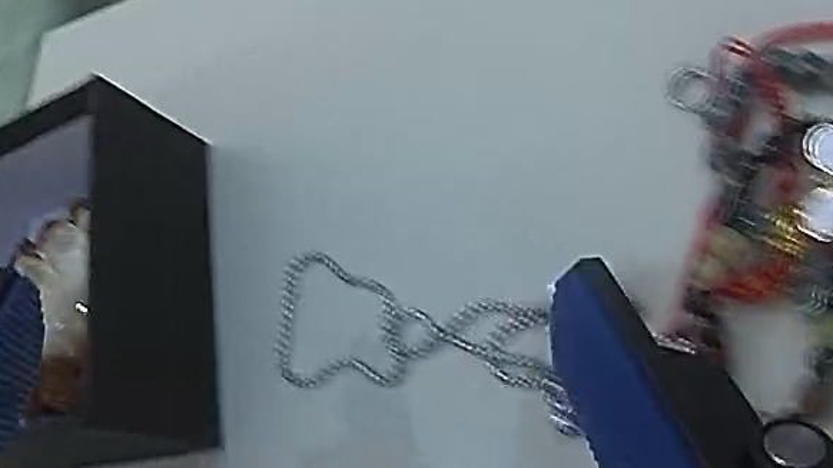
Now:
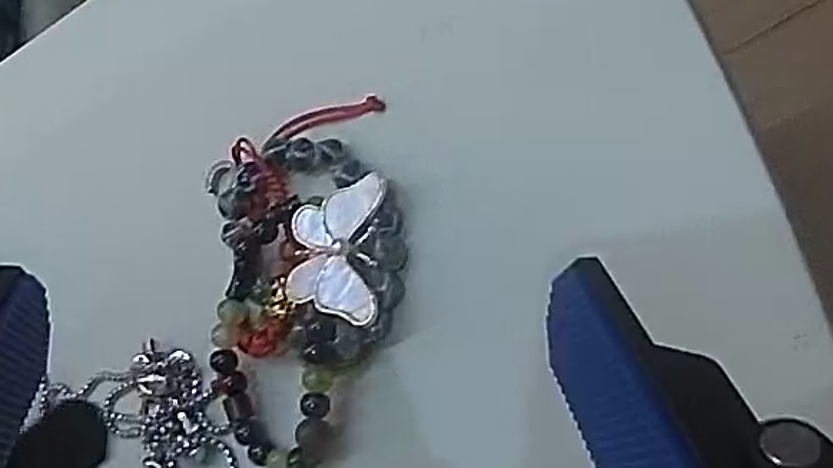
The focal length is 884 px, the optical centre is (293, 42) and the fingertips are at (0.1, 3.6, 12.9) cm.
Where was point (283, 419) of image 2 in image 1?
[762, 375]
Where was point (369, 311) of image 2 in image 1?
out of view
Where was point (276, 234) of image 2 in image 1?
[779, 156]
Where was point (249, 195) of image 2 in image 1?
[743, 107]
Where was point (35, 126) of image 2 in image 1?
[365, 4]
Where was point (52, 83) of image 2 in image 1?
out of view
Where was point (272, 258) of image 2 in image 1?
[772, 184]
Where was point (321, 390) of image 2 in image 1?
[832, 344]
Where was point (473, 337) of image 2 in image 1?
out of view
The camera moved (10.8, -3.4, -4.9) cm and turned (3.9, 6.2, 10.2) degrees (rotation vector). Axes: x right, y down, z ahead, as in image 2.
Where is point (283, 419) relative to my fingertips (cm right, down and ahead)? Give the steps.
In image 1: (762, 375)
Lens distortion: too large to triangulate
Depth by eye ≈ 23.3 cm
Right of the camera ≈ -0.3 cm
Down from the camera ≈ 10.6 cm
From the fingertips = (right, down, depth) - fingertips = (-0.3, 10.6, 23.3) - (0.1, 3.6, 12.9) = (-0.4, 7.0, 10.4) cm
Would the fingertips close on that exact spot? no
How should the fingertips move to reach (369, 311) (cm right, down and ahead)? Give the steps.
In image 1: out of view, so can't triangulate
Depth by eye ≈ 21.9 cm
Right of the camera ≈ 2.0 cm
Down from the camera ≈ 6.9 cm
From the fingertips = (right, down, depth) - fingertips = (2.0, 6.9, 21.9) - (0.1, 3.6, 12.9) = (1.9, 3.3, 9.0) cm
Would the fingertips close on that exact spot? no
